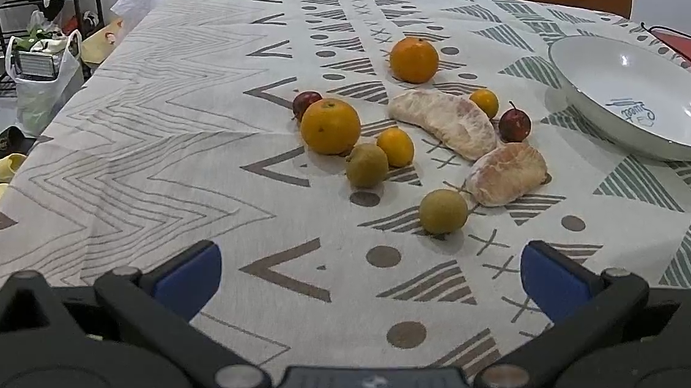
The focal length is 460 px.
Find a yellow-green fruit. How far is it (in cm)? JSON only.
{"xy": [444, 207], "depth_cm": 24.8}
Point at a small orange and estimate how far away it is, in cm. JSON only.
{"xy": [414, 58], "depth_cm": 38.7}
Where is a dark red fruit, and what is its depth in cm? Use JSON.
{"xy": [305, 99], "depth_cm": 32.6}
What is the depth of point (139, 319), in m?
0.070
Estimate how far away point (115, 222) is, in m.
0.230
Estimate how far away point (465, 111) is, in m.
0.335
